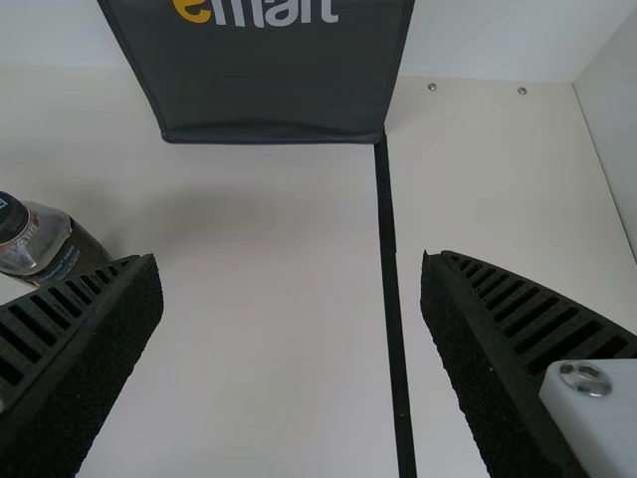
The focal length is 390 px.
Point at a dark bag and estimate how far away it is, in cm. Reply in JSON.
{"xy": [231, 70], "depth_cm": 41.5}
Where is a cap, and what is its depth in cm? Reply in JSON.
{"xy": [14, 213], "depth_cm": 29.6}
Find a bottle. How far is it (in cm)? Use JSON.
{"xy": [45, 246], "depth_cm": 32.1}
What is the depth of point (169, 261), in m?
0.45
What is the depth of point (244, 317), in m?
0.43
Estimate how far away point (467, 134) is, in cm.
55.5
